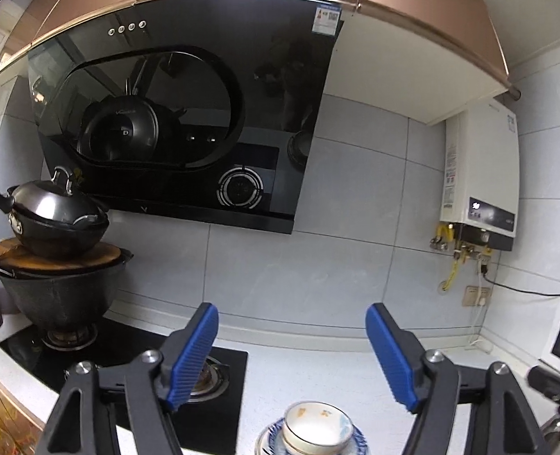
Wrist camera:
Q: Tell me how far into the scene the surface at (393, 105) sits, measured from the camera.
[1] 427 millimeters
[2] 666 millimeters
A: [2]
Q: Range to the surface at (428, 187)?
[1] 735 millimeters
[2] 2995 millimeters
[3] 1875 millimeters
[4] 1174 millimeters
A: [1]
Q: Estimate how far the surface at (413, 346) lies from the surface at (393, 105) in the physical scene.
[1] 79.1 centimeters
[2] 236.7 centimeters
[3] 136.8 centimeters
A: [1]
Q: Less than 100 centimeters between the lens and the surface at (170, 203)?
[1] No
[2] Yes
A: [2]
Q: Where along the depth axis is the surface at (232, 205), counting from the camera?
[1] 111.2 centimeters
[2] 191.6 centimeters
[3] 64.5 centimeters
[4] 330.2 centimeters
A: [3]
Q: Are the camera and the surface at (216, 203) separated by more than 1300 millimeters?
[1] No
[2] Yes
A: [1]
